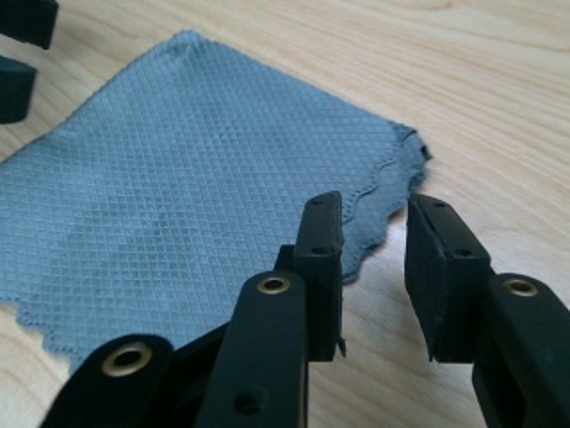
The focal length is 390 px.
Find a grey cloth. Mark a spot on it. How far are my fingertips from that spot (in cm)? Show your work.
Where the fingertips would meet: pixel (373, 236), depth ≈ 11.2 cm
Grey cloth: pixel (138, 211), depth ≈ 13.6 cm
Ahead = object depth - fingertip depth = 13.6 - 11.2 = 2.4 cm
Right of the fingertips ≈ -8.1 cm
Down from the fingertips ≈ -0.7 cm
Total distance = sqrt(ahead^2 + right^2 + down^2) = sqrt(2.4^2 + (-8.1)^2 + (-0.7)^2) = 8.5 cm
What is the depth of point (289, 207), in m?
0.133
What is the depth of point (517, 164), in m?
0.137
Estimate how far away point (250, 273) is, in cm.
12.1
